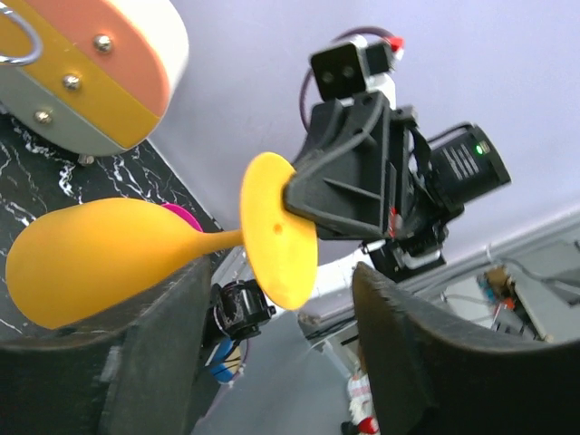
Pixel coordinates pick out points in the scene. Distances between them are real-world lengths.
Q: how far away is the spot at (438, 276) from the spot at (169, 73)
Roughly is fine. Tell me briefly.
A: 64 cm or so.
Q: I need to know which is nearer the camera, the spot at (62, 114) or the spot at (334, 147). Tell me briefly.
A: Pretty sure it's the spot at (334, 147).
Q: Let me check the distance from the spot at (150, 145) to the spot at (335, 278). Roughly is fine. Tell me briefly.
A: It comes to 48 cm.
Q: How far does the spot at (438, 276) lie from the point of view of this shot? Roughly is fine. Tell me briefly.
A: It's 74 cm away.
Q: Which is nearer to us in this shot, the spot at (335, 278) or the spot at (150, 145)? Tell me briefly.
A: The nearer one is the spot at (335, 278).
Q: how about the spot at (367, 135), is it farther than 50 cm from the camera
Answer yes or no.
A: no
